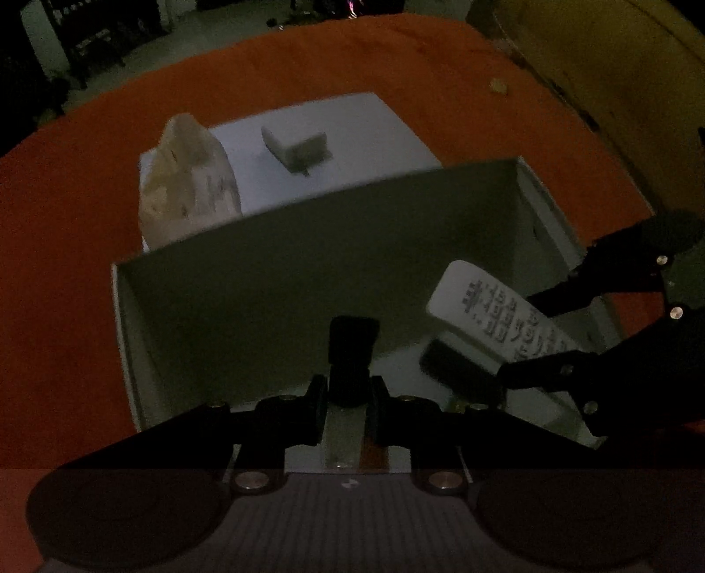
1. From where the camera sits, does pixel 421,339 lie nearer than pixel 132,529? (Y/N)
N
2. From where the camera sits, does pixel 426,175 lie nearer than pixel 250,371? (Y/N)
Y
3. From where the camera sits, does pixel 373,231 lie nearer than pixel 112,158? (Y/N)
Y
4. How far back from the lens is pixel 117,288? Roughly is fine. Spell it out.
Eighteen centimetres
